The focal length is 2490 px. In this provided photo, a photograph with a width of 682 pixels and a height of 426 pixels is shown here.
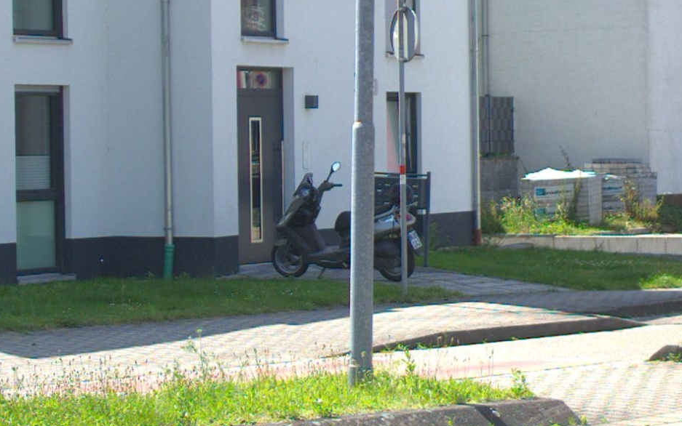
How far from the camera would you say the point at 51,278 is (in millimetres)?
28585

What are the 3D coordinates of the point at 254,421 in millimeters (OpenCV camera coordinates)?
(-448, 1068, 12876)

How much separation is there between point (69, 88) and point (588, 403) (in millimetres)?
14243

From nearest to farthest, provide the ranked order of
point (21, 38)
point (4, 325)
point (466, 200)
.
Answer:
point (4, 325) < point (21, 38) < point (466, 200)

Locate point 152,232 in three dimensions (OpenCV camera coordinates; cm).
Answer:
(-228, 24, 3010)

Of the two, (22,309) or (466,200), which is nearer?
(22,309)

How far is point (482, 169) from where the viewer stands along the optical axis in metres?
38.2

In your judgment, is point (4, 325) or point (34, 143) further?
point (34, 143)

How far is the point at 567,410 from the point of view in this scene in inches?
586

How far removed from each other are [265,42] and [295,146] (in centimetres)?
165

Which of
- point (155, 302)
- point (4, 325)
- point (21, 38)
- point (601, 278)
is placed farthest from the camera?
point (601, 278)

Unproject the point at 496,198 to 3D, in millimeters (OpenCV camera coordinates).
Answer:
(2392, -222, 38490)

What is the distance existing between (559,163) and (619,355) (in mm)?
25185

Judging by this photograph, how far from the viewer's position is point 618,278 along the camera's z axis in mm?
30405

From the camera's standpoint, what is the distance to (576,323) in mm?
24500

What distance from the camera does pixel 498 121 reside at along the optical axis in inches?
1509

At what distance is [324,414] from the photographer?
13409 mm

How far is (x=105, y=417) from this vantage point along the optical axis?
40.5 feet

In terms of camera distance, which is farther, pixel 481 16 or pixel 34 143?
pixel 481 16

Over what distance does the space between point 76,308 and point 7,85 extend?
5.21 meters

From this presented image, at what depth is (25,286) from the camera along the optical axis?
1047 inches

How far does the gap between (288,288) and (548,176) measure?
54.9 feet

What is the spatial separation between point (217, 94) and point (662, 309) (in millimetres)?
5854
